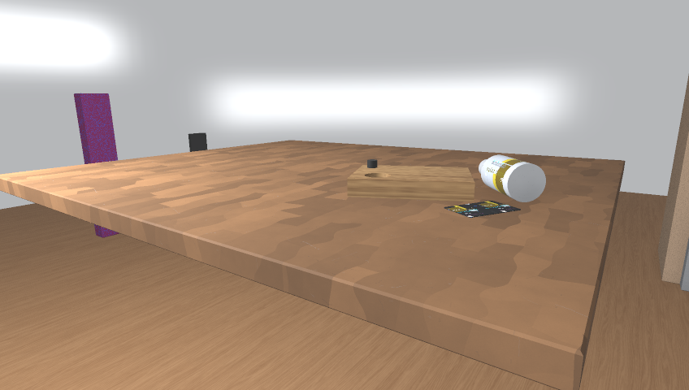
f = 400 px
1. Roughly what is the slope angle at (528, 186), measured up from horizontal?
90 degrees
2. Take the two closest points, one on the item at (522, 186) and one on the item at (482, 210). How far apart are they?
18 mm
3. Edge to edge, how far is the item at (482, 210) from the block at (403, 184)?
7 mm
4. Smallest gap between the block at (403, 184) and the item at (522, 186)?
17 mm
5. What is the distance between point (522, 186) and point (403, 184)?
164 mm
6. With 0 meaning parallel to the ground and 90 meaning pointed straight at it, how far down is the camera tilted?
13 degrees
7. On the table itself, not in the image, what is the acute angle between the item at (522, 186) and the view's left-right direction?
87 degrees
